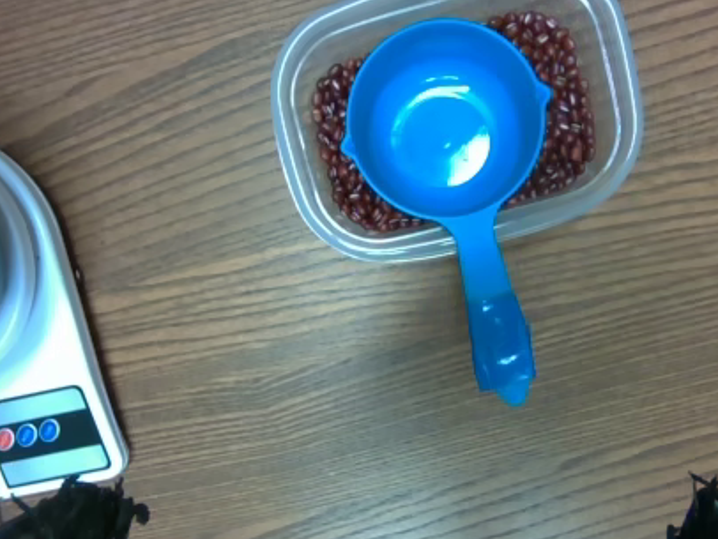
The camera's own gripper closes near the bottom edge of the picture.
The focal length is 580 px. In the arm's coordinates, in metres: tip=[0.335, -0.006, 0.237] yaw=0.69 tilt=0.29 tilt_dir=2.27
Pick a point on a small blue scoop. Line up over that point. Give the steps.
Small blue scoop: pixel (450, 98)
Spot straight below the gripper: (410, 310)
Offset right in the picture ≈ 0.020 m
Offset up in the picture ≈ 0.114 m
Picture right, in the arm's axes = (cos(yaw), sin(yaw)) = (cos(0.69), sin(0.69)) = (0.771, 0.637)
Picture up, in the arm's axes = (-sin(yaw), cos(yaw)) = (-0.637, 0.771)
Move = offset right × picture right + offset up × picture up = 0.020 × (0.771, 0.637) + 0.114 × (-0.637, 0.771) = (-0.057, 0.101) m
New position = tip + move = (0.335, -0.006) + (-0.057, 0.101) = (0.278, 0.095) m
Distance to move = √((-0.057)² + 0.101²) = 0.116 m
Lined up already (within 0.02 m)? 0.116 ≥ 0.02, so no
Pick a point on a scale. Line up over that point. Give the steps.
Scale: pixel (13, 428)
Spot straight below the gripper: (410, 310)
Offset right in the picture ≈ -0.233 m
Offset up in the picture ≈ -0.069 m
Picture right, in the arm's axes = (cos(yaw), sin(yaw)) = (cos(0.69), sin(0.69)) = (0.771, 0.637)
Picture up, in the arm's axes = (-sin(yaw), cos(yaw)) = (-0.637, 0.771)
Move = offset right × picture right + offset up × picture up = -0.233 × (0.771, 0.637) + (-0.069) × (-0.637, 0.771) = (-0.136, -0.202) m
New position = tip + move = (0.335, -0.006) + (-0.136, -0.202) = (0.199, -0.208) m
Distance to move = √((-0.136)² + (-0.202)²) = 0.244 m
Lined up already (within 0.02 m)? 0.244 ≥ 0.02, so no
